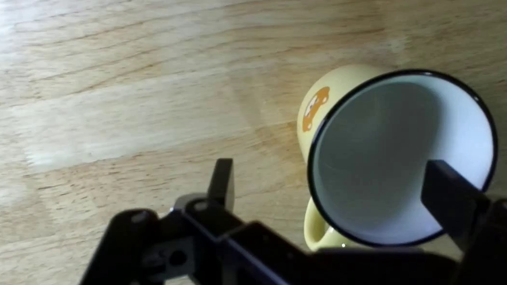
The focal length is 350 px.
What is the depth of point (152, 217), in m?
0.108
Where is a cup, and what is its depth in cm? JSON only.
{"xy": [385, 119], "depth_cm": 25.8}
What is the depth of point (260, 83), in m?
0.249
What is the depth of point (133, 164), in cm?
26.1
